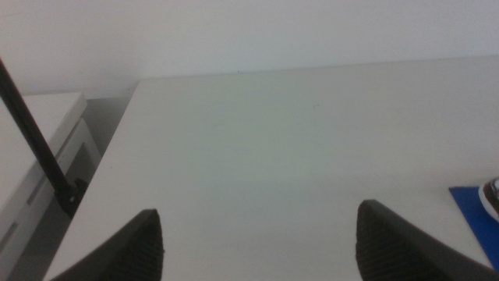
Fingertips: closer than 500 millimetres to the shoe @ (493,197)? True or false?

True

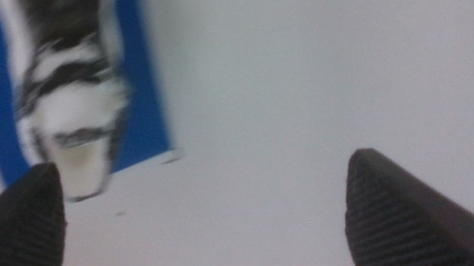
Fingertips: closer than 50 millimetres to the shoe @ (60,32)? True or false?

False

